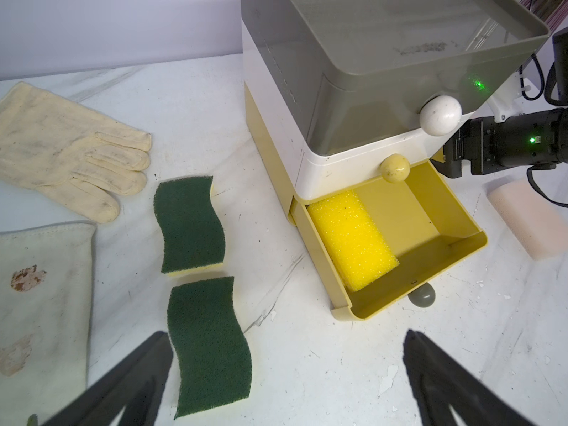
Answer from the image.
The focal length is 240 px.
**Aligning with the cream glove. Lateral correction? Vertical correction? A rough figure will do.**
left 13 inches, up 0 inches

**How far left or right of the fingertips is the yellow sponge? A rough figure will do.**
right 4 inches

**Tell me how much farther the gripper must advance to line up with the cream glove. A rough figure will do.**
approx. 10 inches

